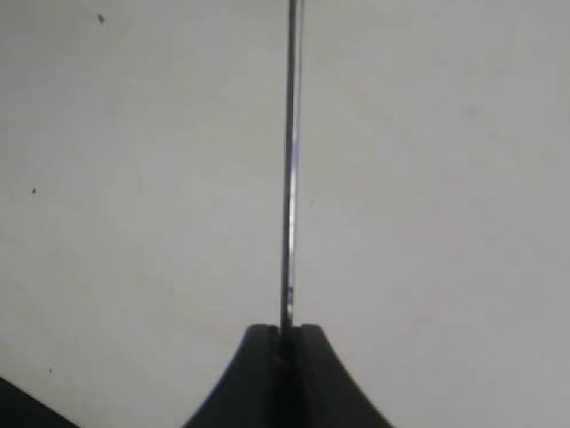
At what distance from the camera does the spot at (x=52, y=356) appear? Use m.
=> Looks like 0.264 metres.
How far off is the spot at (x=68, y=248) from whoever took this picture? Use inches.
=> Around 10.0 inches.
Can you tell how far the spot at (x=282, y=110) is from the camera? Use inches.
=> That's 8.9 inches.
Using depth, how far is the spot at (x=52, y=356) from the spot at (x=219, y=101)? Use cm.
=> 14.2 centimetres or so.
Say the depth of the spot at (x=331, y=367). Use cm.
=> Roughly 9.7 centimetres from the viewpoint.
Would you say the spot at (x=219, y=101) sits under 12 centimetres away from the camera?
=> No.
